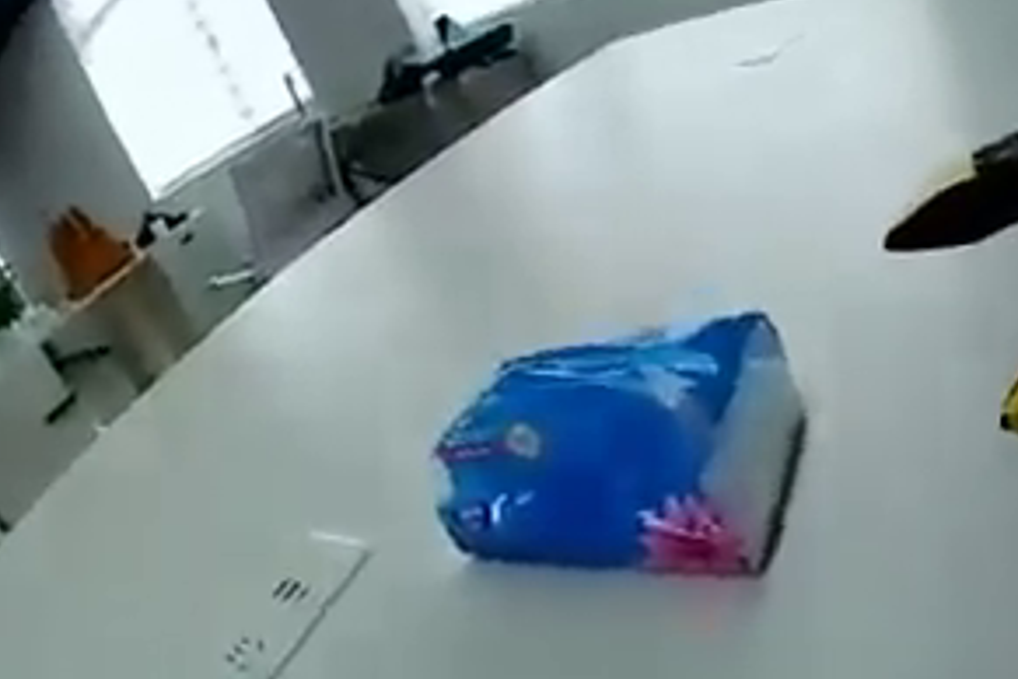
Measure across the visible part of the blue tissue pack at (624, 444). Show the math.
Actual size: about 15.1 cm
Edge pixels: (435, 444), (802, 444)
Size in the image = 802 - 435 = 367 px
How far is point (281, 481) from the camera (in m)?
0.467
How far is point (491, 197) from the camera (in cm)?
83.2
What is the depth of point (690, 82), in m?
0.958
